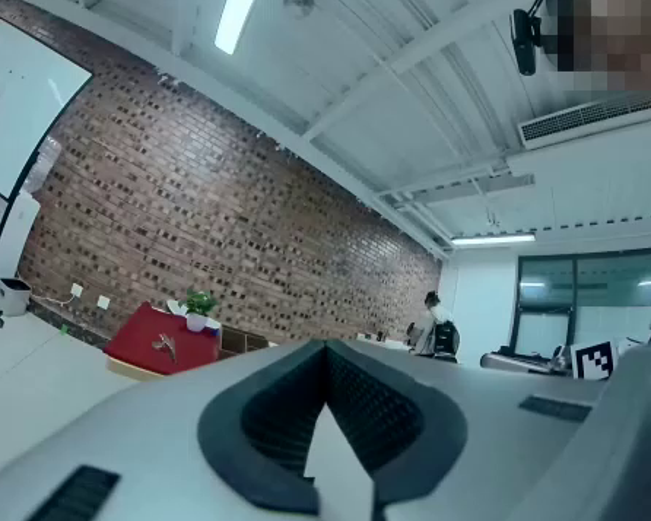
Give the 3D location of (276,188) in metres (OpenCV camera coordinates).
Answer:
(-0.616, -0.885, 2.620)

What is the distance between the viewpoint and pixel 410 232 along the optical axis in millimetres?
4151

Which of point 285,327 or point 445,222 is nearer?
point 285,327

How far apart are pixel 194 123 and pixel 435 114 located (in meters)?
2.77

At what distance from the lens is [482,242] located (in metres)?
3.58

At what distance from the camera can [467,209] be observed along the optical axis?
3613 mm

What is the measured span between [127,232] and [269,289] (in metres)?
1.64

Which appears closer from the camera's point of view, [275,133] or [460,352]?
[275,133]

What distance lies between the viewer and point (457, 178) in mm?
2551

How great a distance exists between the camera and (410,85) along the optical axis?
1766 millimetres

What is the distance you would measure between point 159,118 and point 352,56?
217.8 cm

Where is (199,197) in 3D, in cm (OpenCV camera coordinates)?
(-135.6, -64.2, 211.1)

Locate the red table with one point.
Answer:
(162,337)

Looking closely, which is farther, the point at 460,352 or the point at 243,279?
the point at 460,352

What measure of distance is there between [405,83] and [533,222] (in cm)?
355.7

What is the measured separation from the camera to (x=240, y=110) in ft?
7.43

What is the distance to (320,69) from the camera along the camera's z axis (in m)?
1.91

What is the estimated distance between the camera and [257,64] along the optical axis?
2.00 metres
